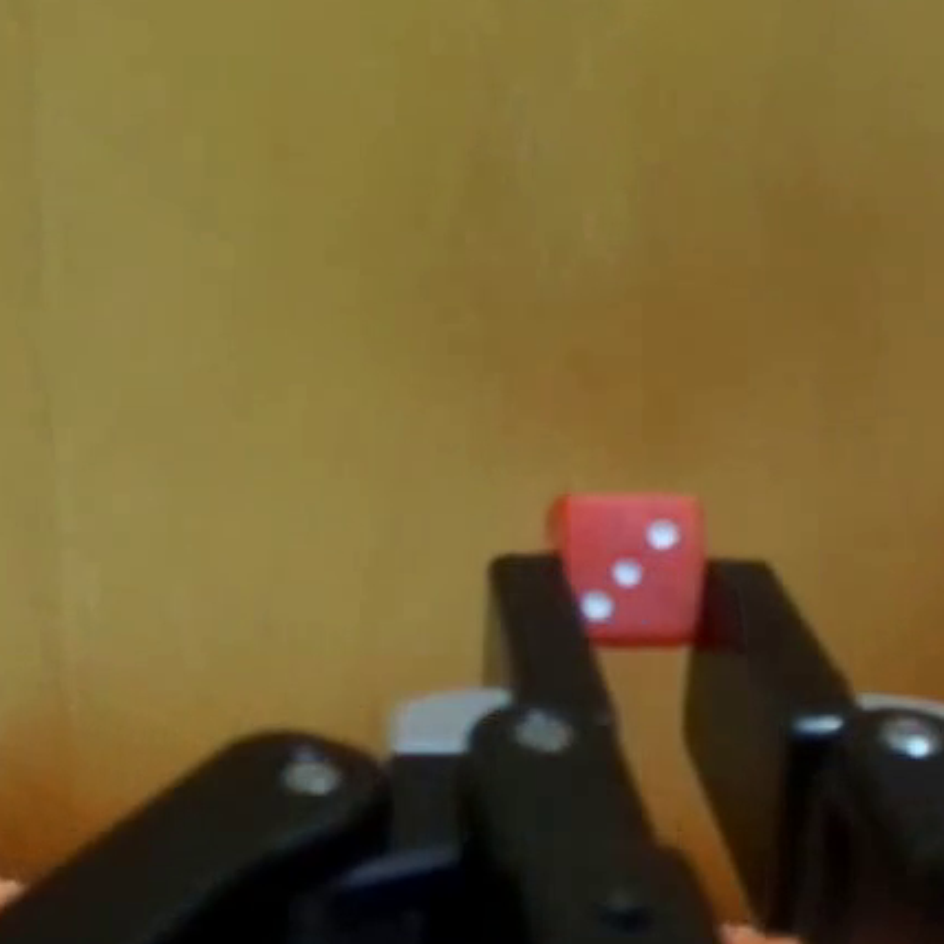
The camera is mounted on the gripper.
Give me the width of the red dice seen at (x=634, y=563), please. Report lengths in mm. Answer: 15 millimeters
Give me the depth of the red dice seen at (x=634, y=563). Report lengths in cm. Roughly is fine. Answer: 17 centimeters
